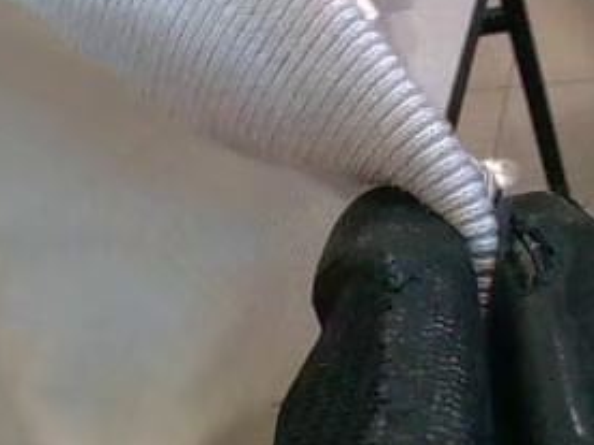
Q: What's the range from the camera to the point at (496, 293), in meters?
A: 0.076
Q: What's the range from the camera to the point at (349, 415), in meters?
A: 0.063
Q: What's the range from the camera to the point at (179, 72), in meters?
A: 0.089
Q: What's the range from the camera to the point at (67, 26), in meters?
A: 0.096
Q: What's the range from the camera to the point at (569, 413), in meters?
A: 0.060
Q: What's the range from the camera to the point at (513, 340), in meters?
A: 0.069
